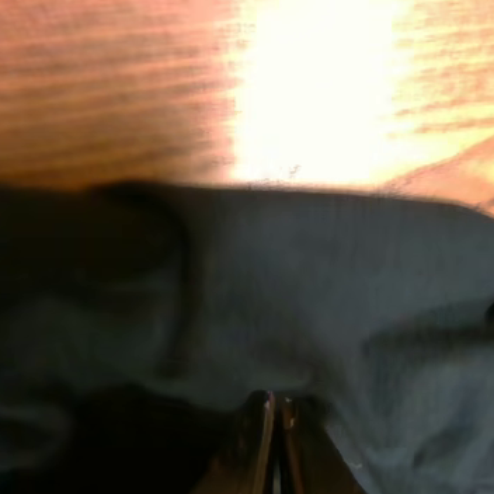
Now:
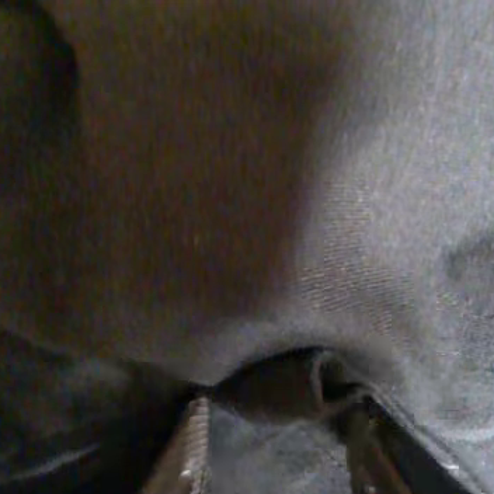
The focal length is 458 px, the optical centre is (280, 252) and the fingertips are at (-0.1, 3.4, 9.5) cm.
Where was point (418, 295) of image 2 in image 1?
[346, 366]
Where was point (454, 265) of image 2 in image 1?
[365, 349]
